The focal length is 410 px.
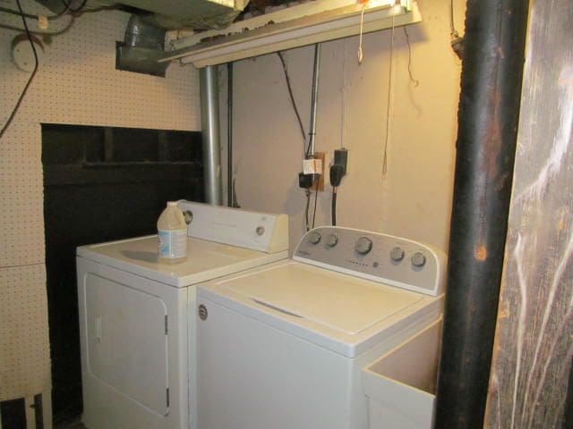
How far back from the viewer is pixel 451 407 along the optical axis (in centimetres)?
79

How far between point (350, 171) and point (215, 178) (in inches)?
32.6

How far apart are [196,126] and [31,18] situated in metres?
0.92

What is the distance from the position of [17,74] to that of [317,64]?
1.31 meters

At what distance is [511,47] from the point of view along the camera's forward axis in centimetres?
68

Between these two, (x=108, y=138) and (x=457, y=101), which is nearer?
(x=457, y=101)

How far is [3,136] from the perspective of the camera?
1.73 metres

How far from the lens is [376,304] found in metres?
1.29

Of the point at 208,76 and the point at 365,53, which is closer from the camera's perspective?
the point at 365,53

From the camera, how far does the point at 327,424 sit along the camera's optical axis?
107 cm

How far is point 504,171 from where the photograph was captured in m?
0.70

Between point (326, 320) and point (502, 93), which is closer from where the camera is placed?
point (502, 93)

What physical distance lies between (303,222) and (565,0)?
1572mm

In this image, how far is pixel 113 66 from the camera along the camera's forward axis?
202 centimetres

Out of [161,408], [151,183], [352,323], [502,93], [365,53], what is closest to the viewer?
[502,93]

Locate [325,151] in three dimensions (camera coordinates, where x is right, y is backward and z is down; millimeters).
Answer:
(190, -2016, -308)

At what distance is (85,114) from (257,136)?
2.84 feet

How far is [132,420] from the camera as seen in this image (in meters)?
1.66

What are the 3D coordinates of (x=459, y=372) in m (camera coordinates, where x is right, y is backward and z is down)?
(0.32, -0.77, 0.30)

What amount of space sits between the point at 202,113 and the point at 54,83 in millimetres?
766

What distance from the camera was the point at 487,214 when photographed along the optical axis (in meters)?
0.71

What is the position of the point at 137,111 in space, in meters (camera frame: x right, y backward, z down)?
(-0.77, -2.13, -0.53)

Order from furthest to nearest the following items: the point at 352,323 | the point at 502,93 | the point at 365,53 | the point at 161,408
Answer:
1. the point at 365,53
2. the point at 161,408
3. the point at 352,323
4. the point at 502,93
